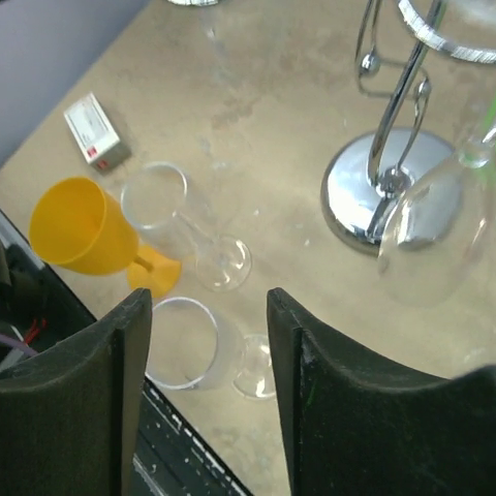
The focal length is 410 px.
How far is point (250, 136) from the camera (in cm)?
52.1
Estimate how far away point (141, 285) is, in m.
0.501
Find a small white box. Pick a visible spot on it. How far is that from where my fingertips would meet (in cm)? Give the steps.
Where the fingertips would meet: at (209, 296), depth ~ 15.0 cm
Small white box: at (100, 145), depth ~ 55.6 cm
Ahead = object depth - fingertip depth = 55.6 - 15.0 = 40.6 cm
Right of the fingertips ~ -15.2 cm
Down from the fingertips ~ -16.4 cm
Straight-line distance = sqrt(ahead**2 + right**2 + down**2) = sqrt(40.6**2 + (-15.2)**2 + (-16.4)**2) = 46.4 cm
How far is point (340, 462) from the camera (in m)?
0.069
